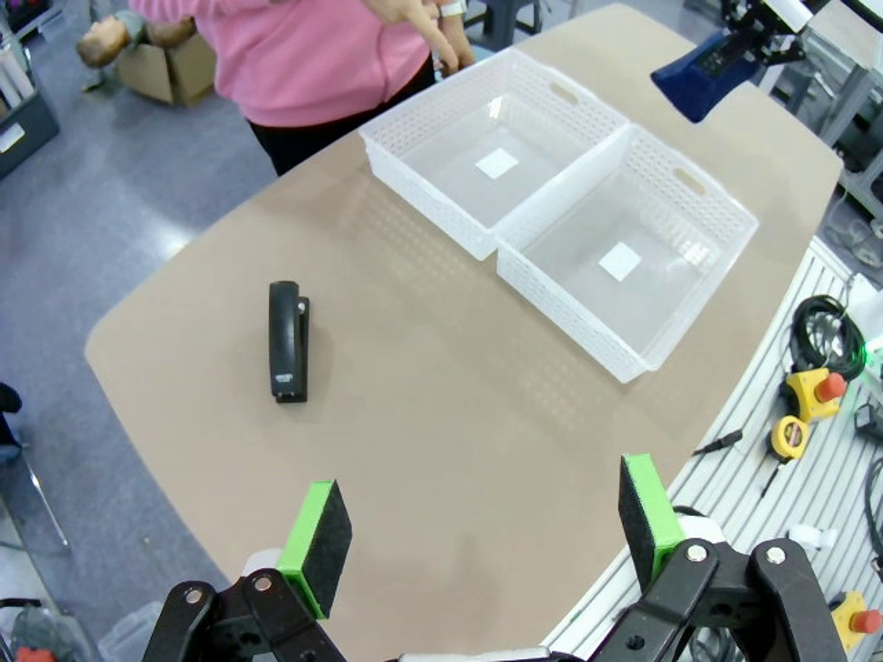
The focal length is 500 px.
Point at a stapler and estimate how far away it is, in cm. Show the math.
Location: (286, 341)
Edges: (288, 282), (288, 402)
Size in pixels = 402 - 282 = 120 px
True size ≈ 11.9 cm
Distance = focal length × true size / size in pixels = 500 × 11.9 / 120 = 49.6 cm
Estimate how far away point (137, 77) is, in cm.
181.5
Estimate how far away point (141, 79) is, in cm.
181.4
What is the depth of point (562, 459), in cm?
48.7
